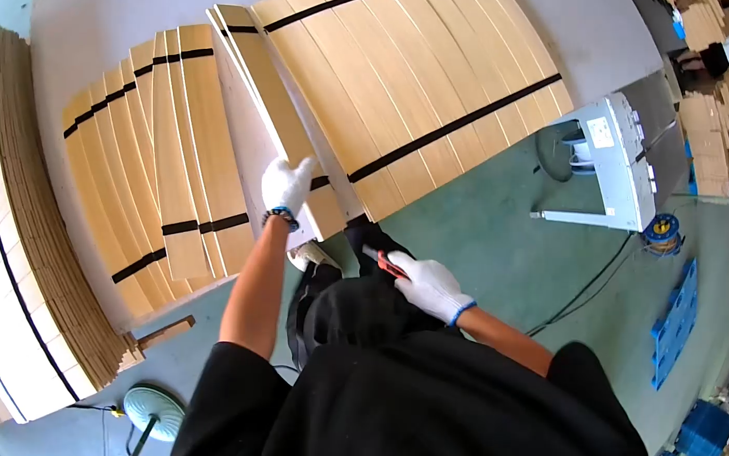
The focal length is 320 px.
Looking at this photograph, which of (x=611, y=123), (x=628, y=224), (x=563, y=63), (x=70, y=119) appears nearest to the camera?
(x=70, y=119)

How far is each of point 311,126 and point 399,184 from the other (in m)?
0.206

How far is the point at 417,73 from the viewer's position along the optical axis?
24.18 inches

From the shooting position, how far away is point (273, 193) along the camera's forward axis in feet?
1.670

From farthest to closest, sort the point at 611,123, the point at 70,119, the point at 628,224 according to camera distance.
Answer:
the point at 628,224 > the point at 611,123 > the point at 70,119

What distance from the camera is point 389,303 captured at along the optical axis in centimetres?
48.4

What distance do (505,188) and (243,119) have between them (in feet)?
4.498

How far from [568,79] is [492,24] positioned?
32.9 centimetres

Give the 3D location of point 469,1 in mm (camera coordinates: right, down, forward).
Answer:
(286, -577, 636)

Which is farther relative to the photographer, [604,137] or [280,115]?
[604,137]

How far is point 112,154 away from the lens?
0.489 metres

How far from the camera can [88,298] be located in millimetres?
523

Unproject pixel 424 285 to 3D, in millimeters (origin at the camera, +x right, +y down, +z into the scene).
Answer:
(96, 90, 492)

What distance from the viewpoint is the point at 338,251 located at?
56.06 inches

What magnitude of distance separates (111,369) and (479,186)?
5.273 feet

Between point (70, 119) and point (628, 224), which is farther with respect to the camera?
point (628, 224)

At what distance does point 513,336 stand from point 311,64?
0.599 m

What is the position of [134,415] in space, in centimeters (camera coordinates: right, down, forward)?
(-124.3, 104.2, 118.6)

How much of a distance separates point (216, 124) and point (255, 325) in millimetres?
403

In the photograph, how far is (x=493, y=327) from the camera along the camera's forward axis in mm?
419

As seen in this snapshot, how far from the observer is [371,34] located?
1.936ft

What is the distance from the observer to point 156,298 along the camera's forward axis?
1.765 ft
